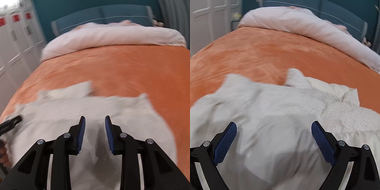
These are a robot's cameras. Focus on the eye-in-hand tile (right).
The camera sees the large cream-white garment seen at (273, 110) at a depth of 0.15 metres.
The orange bed cover seen at (257, 55) has a depth from the camera of 0.37 metres.
From the viewpoint of this photo, the pale duvet seen at (305, 25) is 0.65 metres away.
